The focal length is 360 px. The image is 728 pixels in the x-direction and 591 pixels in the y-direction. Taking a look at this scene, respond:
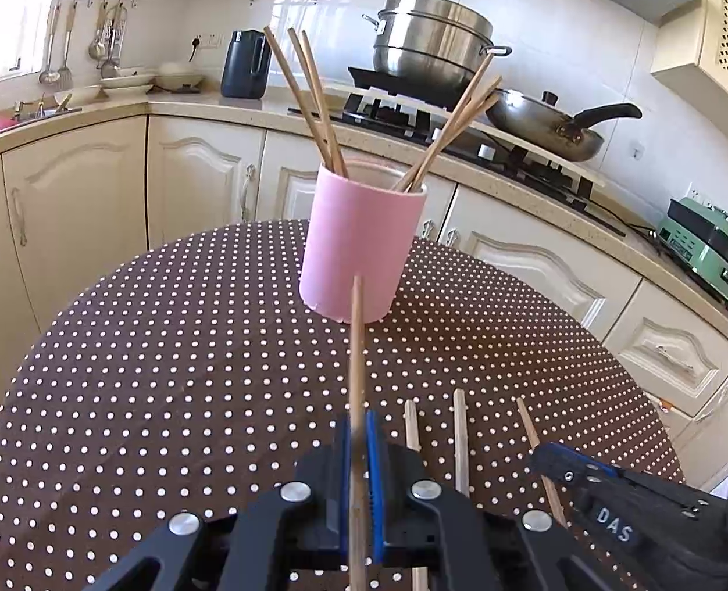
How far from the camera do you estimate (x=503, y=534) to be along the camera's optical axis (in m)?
0.065

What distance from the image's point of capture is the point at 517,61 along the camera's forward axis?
34.91 inches

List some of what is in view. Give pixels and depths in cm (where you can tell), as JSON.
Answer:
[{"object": "frying pan", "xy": [549, 128], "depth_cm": 63.0}, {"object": "pink cup", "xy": [360, 247], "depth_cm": 24.8}, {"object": "green appliance", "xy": [706, 244]}, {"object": "steel steamer pot", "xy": [432, 35], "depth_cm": 65.0}, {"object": "dotted round table", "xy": [147, 378], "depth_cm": 18.7}, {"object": "dark kettle", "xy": [245, 64], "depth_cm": 87.1}]

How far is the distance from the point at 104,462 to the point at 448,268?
0.385 metres

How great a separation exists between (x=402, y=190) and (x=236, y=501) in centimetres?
24.0

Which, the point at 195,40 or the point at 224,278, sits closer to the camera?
the point at 224,278

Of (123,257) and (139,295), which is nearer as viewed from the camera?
(139,295)

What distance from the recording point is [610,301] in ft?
1.932

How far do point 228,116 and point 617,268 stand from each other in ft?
2.817

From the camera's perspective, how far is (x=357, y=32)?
102.3 cm

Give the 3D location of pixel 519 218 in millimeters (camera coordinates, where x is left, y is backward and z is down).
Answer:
(-280, -596, -144)

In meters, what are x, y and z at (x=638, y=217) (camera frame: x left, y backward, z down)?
(-0.934, -0.941, -0.292)

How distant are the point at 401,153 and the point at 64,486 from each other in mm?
651

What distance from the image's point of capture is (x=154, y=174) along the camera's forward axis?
0.844 meters

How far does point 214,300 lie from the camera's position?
10.46 inches

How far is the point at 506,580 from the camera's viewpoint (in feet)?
0.182

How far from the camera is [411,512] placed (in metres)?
0.072

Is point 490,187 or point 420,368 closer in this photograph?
point 420,368
